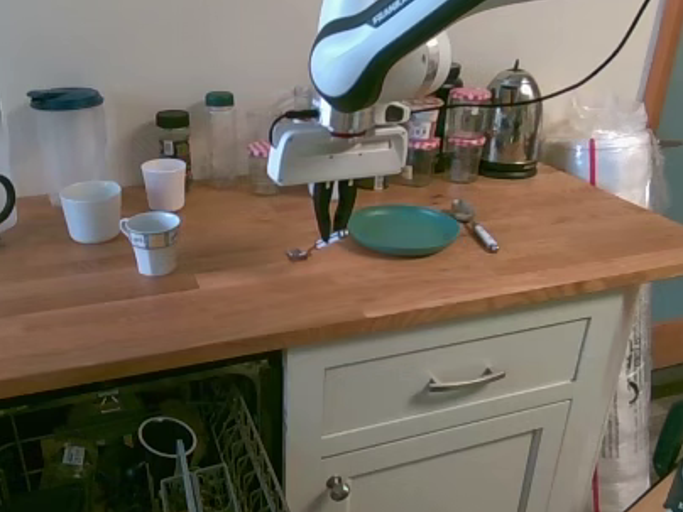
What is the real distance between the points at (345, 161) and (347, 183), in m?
0.037
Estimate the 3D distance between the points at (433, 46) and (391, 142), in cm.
18.8
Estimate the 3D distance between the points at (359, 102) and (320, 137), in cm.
15.9
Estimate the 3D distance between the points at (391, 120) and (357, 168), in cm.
7.7
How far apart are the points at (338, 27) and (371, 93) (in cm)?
7.6
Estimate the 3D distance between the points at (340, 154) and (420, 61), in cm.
18.8
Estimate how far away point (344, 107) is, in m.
0.727
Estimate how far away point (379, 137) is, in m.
0.905
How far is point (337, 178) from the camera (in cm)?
90.9
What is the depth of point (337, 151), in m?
0.893
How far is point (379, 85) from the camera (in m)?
0.706
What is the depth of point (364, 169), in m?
0.919
